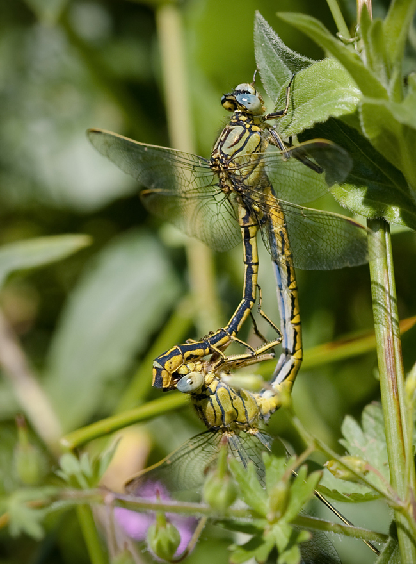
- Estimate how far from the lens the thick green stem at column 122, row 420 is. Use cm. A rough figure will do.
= 12
